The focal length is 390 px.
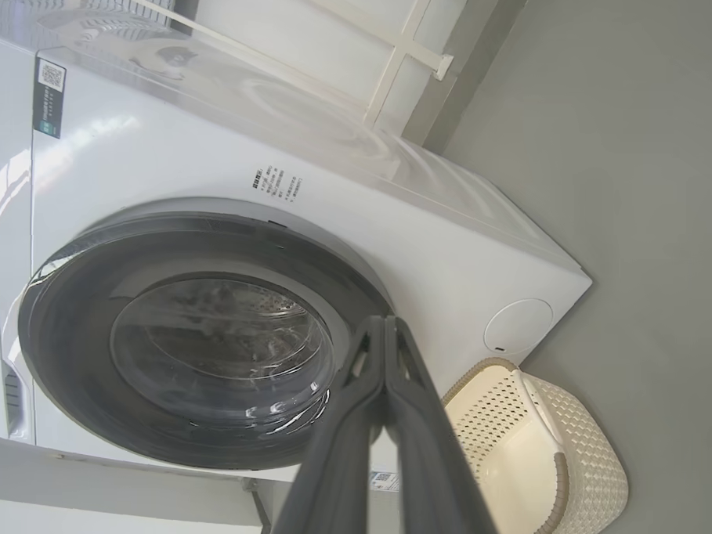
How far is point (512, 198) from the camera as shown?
0.762m

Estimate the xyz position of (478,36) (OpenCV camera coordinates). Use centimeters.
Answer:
(31.8, -60.4, 99.0)

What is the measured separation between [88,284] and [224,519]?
1.801 meters

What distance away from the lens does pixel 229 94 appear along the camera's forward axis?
16.87 inches

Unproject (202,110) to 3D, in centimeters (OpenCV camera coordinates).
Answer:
(-14.2, -14.4, 35.9)

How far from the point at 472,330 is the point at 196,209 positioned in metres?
0.362

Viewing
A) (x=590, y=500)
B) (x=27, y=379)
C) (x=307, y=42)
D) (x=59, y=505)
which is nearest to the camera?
(x=590, y=500)

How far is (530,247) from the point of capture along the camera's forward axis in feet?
1.549

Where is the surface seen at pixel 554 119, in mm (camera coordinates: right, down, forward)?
(375, -280, 713)

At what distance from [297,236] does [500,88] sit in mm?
798

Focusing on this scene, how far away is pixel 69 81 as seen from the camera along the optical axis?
32.6cm

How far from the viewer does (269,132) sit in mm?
389

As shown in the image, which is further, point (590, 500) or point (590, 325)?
point (590, 325)

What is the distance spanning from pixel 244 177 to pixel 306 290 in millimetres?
129

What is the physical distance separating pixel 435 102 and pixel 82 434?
1.055m

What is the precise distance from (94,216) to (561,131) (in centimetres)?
72.4

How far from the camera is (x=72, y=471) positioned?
1588mm

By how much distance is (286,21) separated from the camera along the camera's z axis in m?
0.981

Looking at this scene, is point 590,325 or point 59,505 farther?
point 59,505

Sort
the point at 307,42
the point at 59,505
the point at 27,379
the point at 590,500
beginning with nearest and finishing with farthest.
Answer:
1. the point at 590,500
2. the point at 27,379
3. the point at 307,42
4. the point at 59,505

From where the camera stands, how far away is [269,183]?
38.2 centimetres

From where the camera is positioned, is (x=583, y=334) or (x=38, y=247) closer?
(x=38, y=247)

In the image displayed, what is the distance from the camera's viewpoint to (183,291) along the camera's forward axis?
439 mm
